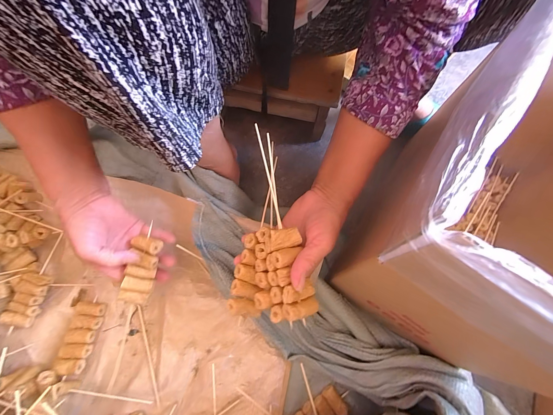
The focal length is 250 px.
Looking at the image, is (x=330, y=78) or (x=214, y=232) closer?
(x=214, y=232)

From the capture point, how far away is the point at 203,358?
1.274 ft

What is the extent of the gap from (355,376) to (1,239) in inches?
22.60

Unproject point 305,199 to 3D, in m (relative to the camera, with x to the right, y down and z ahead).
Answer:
(0.037, -0.010, 0.311)

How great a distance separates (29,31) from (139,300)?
0.307 m

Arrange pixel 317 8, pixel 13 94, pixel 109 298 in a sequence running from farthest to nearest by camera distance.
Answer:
pixel 109 298
pixel 317 8
pixel 13 94

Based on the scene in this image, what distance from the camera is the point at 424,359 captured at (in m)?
0.334

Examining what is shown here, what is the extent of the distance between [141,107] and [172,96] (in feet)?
0.117

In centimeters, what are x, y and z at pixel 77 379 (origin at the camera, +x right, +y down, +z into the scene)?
(-30.0, 25.9, 37.1)

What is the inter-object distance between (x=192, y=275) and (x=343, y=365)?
26.8 cm

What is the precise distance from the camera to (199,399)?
366 mm

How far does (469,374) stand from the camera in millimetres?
322

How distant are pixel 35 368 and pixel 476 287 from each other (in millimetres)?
561

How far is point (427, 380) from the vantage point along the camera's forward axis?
304 mm

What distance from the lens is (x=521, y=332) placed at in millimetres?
152

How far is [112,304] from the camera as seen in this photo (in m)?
0.413

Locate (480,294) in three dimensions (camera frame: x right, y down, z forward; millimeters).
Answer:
(120, 51, 145)

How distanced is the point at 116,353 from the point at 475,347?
480 mm

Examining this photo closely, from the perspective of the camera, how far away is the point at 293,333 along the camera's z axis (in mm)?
378

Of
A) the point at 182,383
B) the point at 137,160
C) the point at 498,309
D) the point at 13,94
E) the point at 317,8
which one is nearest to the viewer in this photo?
the point at 498,309

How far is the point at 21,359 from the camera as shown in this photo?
0.377 metres

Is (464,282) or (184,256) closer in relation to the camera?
(464,282)
